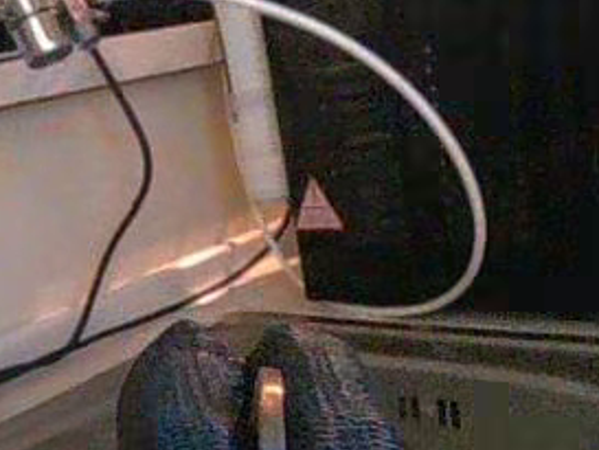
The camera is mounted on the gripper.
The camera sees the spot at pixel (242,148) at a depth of 75.3 centimetres.
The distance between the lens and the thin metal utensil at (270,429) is 7.4 centimetres.
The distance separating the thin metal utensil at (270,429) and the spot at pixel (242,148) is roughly 68.5 centimetres.
